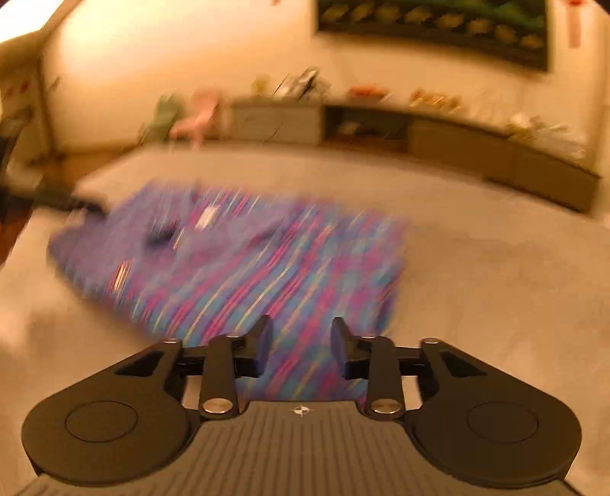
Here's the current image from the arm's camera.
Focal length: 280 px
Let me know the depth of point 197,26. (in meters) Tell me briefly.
The range from the camera to point 197,26 is 1.607m.
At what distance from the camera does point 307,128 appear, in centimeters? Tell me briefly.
Along the camera's viewing axis, point 307,128 is 153.2cm out.
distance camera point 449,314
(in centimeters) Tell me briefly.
The distance from the camera to point 449,314 is 25.5cm.
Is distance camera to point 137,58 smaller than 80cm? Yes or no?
No
